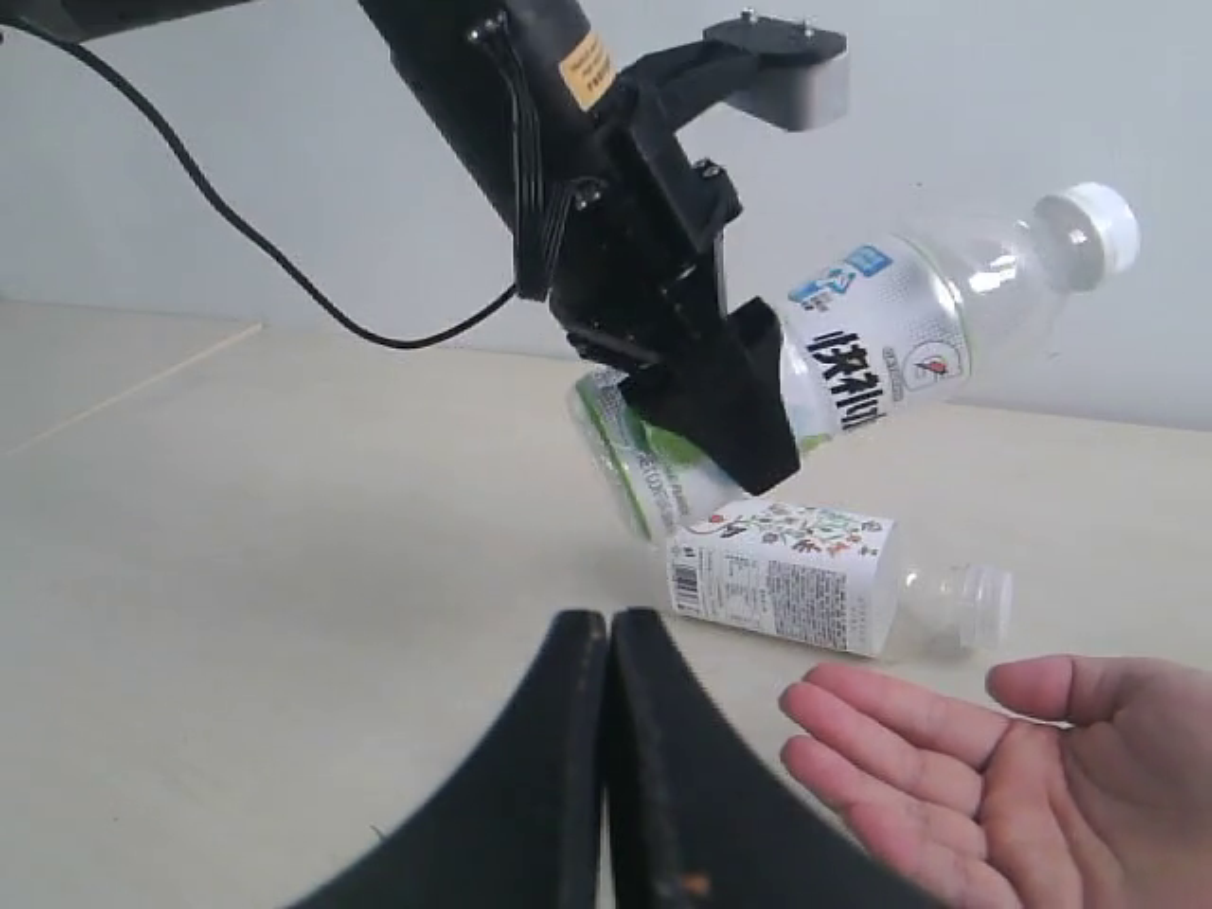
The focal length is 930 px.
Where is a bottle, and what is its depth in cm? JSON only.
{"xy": [830, 578], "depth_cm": 46.4}
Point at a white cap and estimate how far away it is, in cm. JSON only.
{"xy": [1091, 216], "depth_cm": 32.0}
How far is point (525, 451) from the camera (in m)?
0.734
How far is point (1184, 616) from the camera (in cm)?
48.3
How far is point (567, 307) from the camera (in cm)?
30.5
